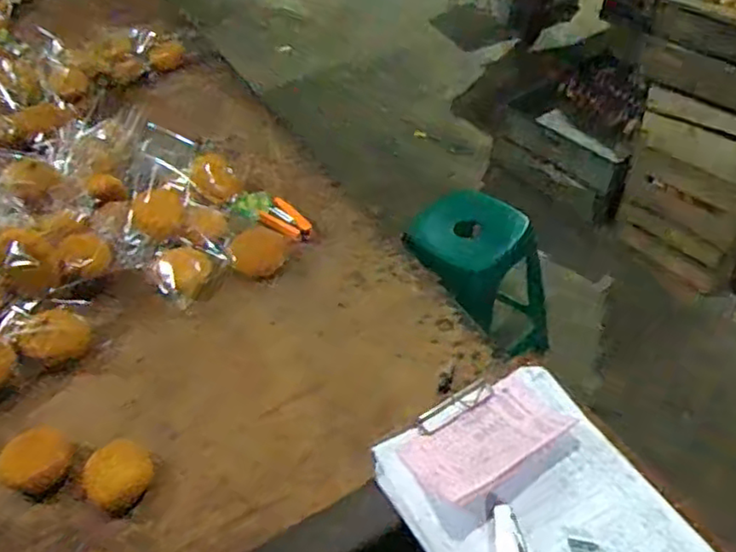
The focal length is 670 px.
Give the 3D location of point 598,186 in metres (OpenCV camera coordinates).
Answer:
(0.732, -0.283, 2.125)

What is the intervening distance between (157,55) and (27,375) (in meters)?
0.790

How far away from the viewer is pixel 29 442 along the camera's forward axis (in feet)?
2.580

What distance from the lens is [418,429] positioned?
70.8cm

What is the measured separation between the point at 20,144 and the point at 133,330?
0.510 m

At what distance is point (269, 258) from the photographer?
3.236 ft

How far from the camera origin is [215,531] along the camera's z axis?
2.313 feet

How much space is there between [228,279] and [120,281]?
0.164 meters

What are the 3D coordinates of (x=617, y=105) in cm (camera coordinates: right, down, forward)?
(82.4, -56.5, 221.2)

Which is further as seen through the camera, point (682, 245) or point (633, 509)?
point (682, 245)

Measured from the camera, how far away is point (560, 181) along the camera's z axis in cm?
218.7

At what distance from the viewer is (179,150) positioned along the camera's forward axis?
1.108m

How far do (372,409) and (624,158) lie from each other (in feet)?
4.754

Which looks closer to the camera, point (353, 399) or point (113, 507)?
point (113, 507)

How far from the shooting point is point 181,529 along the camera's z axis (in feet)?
2.325

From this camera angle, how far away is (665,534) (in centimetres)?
62.1

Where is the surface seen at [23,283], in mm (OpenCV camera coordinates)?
(-472, 10, 916)

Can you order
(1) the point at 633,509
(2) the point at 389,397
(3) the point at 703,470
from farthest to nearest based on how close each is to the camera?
(3) the point at 703,470 > (2) the point at 389,397 > (1) the point at 633,509

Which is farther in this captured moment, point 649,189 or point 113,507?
point 649,189

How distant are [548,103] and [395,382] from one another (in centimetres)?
173.2

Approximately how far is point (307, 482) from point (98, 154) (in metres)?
0.636

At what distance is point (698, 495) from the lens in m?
1.669

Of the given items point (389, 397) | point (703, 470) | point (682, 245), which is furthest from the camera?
point (682, 245)
